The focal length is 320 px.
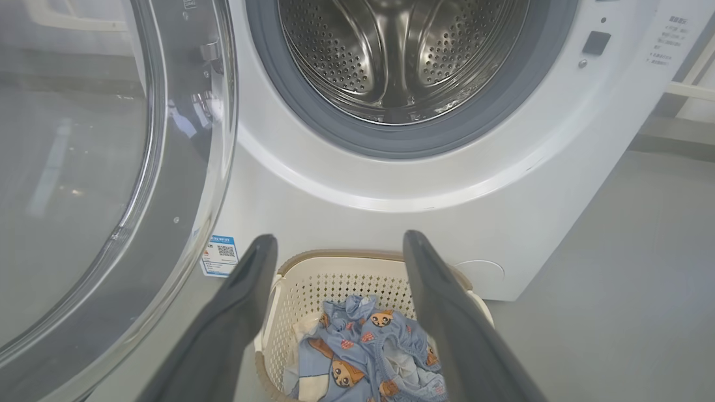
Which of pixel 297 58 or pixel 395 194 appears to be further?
pixel 395 194

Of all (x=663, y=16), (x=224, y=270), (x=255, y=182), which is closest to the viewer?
(x=663, y=16)

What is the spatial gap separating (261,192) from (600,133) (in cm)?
42.4

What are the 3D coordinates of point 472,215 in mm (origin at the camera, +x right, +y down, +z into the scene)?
(160, 21, 462)

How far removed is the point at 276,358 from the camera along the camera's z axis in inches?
16.54

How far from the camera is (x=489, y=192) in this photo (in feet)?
1.422

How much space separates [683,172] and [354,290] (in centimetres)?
129.7

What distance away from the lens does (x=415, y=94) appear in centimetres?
41.2

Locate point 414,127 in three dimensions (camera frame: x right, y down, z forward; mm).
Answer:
(71, -93, 407)

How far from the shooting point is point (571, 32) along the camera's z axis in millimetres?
317

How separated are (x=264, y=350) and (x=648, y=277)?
81.0cm

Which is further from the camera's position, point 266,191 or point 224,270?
point 224,270

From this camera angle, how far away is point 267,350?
1.280ft

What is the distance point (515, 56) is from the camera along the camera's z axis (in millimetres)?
349

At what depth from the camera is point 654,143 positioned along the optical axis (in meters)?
1.186

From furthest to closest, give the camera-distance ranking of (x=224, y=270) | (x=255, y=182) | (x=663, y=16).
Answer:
1. (x=224, y=270)
2. (x=255, y=182)
3. (x=663, y=16)

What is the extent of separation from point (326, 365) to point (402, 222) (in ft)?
0.715

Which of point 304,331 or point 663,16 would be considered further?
point 304,331

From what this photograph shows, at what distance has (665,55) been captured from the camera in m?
0.314

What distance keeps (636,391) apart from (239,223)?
678mm

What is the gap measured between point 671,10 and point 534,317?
50.3cm

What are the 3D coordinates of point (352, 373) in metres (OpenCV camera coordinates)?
(-0.008, 0.227, 0.433)

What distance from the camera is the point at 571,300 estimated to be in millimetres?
641
